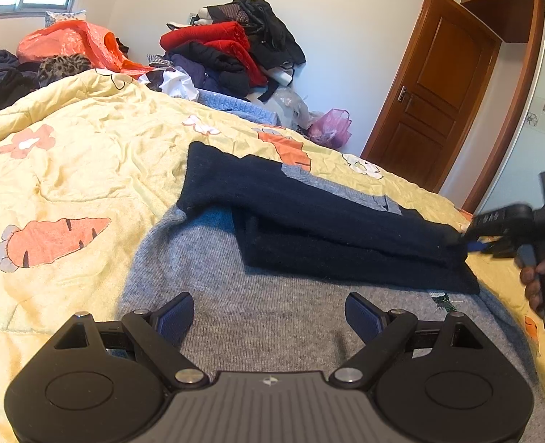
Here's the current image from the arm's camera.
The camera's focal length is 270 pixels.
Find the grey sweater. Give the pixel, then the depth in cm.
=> (274,316), 16 cm
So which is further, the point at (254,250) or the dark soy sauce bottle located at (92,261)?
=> no dark soy sauce bottle visible
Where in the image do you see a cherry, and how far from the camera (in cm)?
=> not in the image
